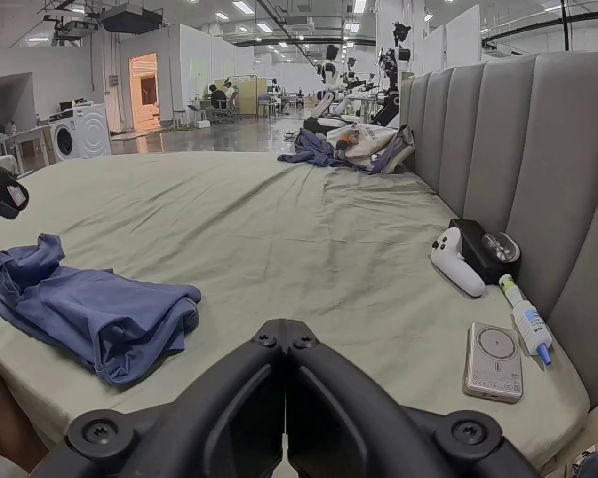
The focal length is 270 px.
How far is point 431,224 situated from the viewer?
20.05 inches

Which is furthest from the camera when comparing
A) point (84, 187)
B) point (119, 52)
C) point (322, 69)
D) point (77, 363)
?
point (119, 52)

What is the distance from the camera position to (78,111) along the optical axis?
212.5 centimetres

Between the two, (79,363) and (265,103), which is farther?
(265,103)

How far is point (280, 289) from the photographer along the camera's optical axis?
351 millimetres

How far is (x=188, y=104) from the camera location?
6.021 m

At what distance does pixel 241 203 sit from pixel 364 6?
7641 mm

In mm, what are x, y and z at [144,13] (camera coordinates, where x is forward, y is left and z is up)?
(4371, 3948, 5706)

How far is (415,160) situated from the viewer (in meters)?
0.827

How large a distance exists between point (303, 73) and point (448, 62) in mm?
4915

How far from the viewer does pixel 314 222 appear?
521 mm

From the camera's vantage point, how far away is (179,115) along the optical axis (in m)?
6.107

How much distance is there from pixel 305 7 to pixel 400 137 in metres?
7.908

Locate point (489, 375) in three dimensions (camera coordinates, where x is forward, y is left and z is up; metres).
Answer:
(0.203, -0.189, -0.140)

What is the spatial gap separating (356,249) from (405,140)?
591 mm

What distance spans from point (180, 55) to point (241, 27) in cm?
206.5

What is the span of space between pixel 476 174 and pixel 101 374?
65.4 cm

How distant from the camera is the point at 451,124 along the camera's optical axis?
1.780 feet

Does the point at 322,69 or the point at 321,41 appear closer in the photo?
the point at 322,69

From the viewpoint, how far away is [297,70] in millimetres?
6294

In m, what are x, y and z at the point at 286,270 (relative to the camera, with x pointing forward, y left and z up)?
(0.386, 0.017, -0.047)

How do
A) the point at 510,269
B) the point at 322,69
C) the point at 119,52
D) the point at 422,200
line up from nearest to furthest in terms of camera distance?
1. the point at 510,269
2. the point at 422,200
3. the point at 322,69
4. the point at 119,52

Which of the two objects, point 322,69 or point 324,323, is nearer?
point 324,323
